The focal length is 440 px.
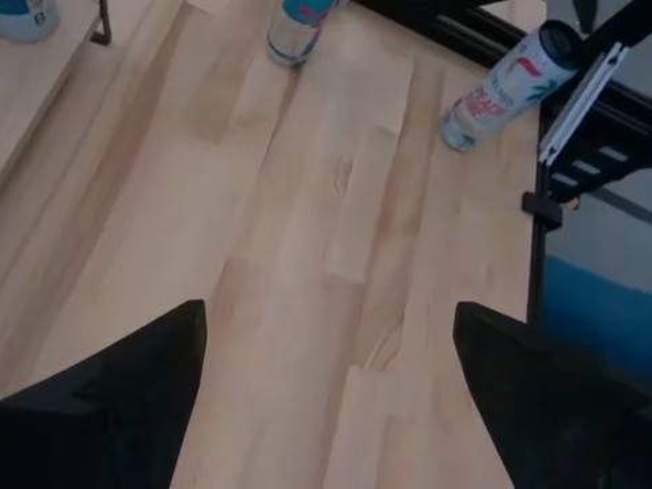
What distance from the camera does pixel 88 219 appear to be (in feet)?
1.207

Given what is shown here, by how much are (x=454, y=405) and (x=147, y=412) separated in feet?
1.403

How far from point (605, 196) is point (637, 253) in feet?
0.921

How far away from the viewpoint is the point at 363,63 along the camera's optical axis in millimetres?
531

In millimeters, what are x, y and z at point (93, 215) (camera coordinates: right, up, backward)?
(-203, 26, -370)

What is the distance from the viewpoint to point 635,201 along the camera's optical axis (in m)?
2.079

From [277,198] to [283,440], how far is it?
22.4 centimetres

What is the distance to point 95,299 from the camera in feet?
1.153

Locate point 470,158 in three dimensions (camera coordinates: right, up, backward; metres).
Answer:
(0.176, 0.105, -0.548)

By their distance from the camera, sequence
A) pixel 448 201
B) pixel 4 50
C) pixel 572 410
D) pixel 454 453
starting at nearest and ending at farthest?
pixel 572 410, pixel 4 50, pixel 454 453, pixel 448 201

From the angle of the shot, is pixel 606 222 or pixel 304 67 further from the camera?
pixel 606 222

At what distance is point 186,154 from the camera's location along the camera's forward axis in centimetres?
41.8

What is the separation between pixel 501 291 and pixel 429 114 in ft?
0.743

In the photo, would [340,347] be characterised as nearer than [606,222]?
Yes

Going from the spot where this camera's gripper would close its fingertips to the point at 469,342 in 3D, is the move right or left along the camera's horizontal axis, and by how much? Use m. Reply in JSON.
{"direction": "right", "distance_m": 0.029}

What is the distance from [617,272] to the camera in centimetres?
189.7

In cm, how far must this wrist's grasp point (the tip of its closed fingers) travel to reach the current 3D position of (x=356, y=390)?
32.3

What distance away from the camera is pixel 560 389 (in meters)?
0.075

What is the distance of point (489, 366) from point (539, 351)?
16 millimetres

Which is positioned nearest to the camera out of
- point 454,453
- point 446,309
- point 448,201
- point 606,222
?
point 454,453

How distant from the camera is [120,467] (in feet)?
0.192

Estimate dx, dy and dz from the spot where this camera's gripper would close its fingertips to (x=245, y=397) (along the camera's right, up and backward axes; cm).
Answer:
(-7.3, -11.1, -26.3)

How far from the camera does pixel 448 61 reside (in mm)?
585

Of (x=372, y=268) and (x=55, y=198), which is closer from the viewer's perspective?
(x=55, y=198)

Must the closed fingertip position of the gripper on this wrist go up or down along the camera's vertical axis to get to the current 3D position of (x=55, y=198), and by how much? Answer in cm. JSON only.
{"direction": "up", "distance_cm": 5.9}

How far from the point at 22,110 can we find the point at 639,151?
2.570ft

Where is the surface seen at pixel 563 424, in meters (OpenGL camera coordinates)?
(0.039, -0.030, -0.074)
